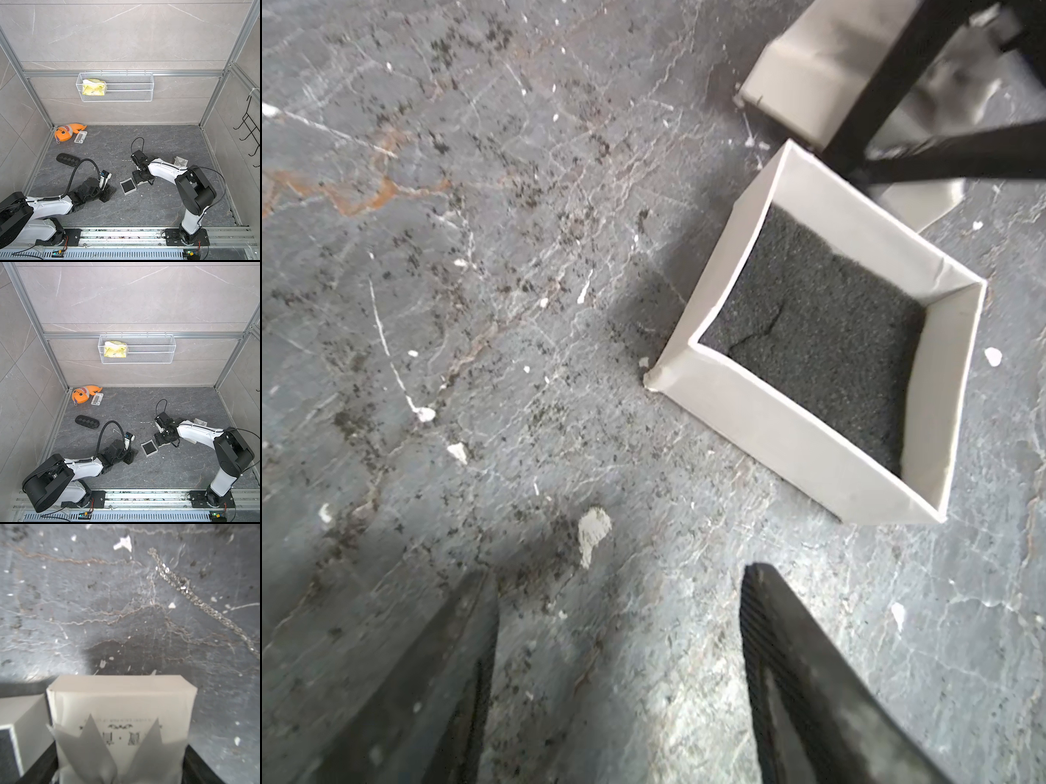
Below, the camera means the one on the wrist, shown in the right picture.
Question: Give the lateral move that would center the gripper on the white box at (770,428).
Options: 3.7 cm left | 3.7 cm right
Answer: 3.7 cm right

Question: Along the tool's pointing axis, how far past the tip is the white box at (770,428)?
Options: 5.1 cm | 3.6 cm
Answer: 3.6 cm

